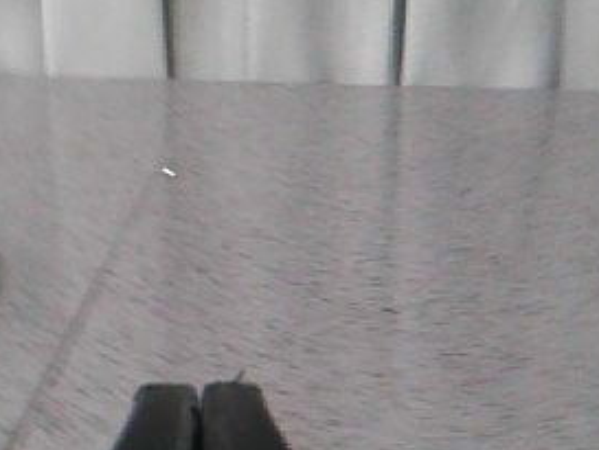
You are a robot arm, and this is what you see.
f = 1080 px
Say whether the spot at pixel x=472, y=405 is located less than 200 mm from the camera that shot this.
No
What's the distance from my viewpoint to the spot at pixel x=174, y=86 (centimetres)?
Approx. 73.3 cm
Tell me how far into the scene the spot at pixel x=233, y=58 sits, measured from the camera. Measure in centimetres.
Approx. 75.0 cm
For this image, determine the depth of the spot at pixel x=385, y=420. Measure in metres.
Approx. 0.339 m
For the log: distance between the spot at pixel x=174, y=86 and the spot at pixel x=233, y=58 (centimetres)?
Approx. 4.8 cm
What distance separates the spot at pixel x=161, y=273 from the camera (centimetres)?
Approx. 43.5 cm
